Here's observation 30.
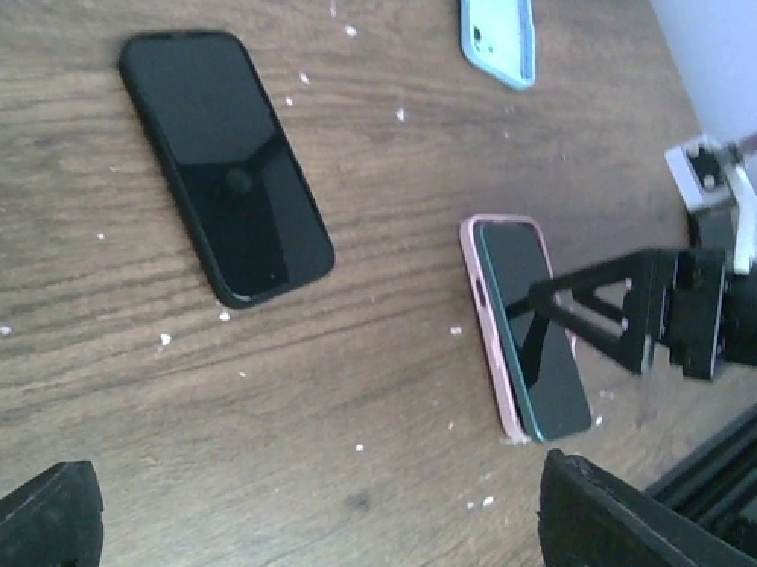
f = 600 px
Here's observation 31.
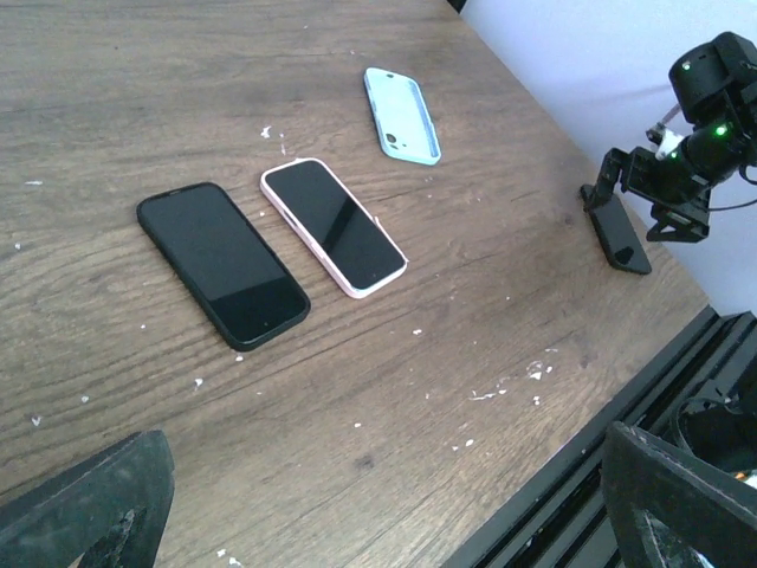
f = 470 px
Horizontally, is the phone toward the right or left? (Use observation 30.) left
